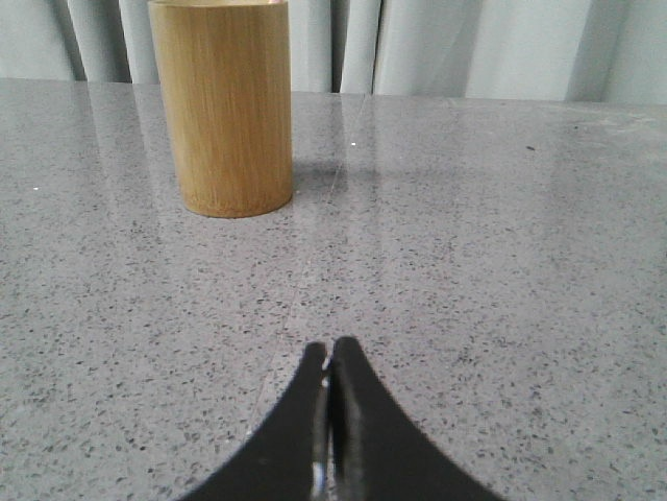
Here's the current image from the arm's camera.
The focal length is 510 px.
the bamboo cylinder at (x=223, y=104) depth from viewpoint: 30.1 cm
the point at (x=301, y=485) depth: 6.3 cm
the point at (x=642, y=168) depth (from camera): 42.7 cm
the point at (x=479, y=264) observed depth: 29.1 cm
the point at (x=289, y=184) camera depth: 35.7 cm
the point at (x=410, y=451) z-depth: 7.1 cm
